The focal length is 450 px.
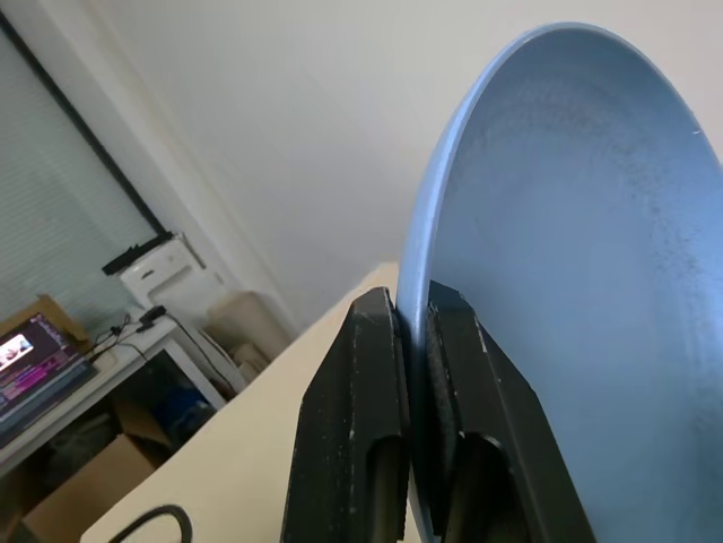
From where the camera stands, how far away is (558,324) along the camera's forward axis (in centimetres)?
14.9

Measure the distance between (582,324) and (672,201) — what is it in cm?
7.1

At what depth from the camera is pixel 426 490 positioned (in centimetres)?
7.0

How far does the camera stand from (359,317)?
76 mm

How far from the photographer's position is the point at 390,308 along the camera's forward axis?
0.079 metres

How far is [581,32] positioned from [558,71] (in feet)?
0.038

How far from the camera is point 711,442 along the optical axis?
0.167 meters

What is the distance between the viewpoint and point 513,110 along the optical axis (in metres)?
0.128

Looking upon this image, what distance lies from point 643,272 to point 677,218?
27mm

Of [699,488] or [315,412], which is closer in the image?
[315,412]

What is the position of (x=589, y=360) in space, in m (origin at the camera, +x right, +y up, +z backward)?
(0.084, -0.032, -0.159)

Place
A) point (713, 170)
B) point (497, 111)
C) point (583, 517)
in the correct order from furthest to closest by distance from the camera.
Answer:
point (713, 170), point (497, 111), point (583, 517)

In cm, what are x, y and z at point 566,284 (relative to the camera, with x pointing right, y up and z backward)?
(7.3, -0.5, -15.3)

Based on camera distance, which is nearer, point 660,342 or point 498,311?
point 498,311

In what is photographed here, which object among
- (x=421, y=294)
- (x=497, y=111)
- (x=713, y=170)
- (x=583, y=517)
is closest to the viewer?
(x=583, y=517)

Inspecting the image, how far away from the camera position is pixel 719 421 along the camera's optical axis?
17.0cm

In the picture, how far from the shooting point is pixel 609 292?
169mm

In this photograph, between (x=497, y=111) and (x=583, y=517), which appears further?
(x=497, y=111)

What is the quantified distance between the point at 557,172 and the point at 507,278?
4.6 centimetres

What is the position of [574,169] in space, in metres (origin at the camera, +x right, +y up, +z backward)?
(0.077, 0.036, -0.154)

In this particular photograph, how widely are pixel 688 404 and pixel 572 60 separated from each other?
13.9cm

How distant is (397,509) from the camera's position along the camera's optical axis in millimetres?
62

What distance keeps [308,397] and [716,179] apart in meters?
0.193
